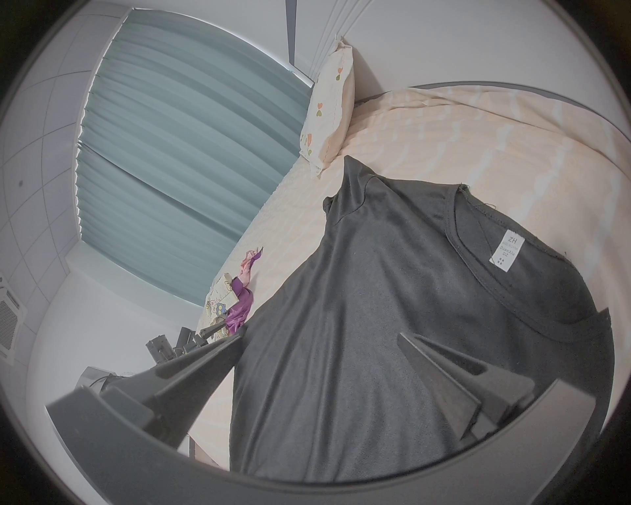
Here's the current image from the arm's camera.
How far is the surface at [178, 297] from where the picture was taken?
=> Approximately 225.7 cm.
Judging from the image, how far is the surface at [435, 309] from the surface at [178, 297]?
=> 321.8 cm or so.
Estimate the distance from the camera to the surface at [433, 277].
=> Roughly 13.9 cm from the viewpoint.
